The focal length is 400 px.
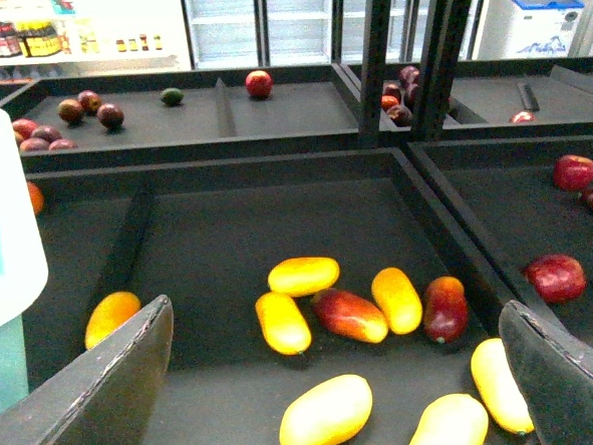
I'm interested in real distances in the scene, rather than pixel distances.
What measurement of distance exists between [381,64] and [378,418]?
72.8cm

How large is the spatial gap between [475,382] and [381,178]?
1.828 ft

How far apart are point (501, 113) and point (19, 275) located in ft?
4.647

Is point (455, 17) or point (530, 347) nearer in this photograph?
point (530, 347)

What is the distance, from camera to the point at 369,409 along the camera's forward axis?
462mm

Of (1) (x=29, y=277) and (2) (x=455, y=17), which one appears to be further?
(2) (x=455, y=17)

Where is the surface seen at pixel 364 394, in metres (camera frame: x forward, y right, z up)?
(0.465, 0.080, -0.202)

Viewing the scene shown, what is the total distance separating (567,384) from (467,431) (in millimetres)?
414

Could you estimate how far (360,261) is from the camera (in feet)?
2.444

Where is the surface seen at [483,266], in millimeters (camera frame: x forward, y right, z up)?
(625, 296, -69)

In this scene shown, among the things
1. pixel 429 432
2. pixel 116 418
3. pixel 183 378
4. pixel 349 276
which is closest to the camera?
pixel 116 418

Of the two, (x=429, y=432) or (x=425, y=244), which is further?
(x=425, y=244)

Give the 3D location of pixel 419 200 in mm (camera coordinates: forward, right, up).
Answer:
(823, 256, 45)

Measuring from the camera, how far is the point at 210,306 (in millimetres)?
656

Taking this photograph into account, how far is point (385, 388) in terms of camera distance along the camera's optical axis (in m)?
0.522

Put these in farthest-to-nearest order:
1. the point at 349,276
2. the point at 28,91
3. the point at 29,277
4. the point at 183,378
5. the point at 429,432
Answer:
1. the point at 28,91
2. the point at 349,276
3. the point at 183,378
4. the point at 429,432
5. the point at 29,277

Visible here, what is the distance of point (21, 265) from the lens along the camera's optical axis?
26.0 centimetres

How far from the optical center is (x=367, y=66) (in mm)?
893

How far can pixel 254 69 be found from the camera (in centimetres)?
158.5

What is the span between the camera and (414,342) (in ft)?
1.916

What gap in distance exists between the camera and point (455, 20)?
842 mm

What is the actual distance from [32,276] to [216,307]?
414mm

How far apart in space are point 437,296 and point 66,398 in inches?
22.87
